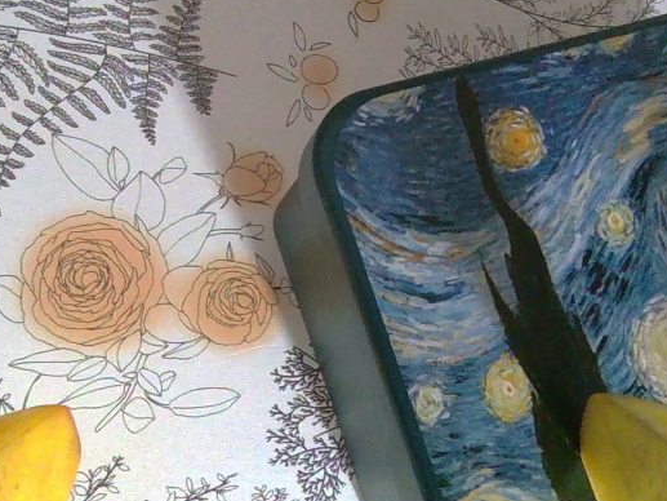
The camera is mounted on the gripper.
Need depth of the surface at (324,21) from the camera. 17.3 centimeters.
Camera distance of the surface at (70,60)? 15.0 centimeters.
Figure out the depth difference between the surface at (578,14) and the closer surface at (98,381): 5.8 centimeters.
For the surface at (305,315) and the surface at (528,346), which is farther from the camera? The surface at (305,315).
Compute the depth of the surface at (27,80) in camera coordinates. 14.7 centimeters.
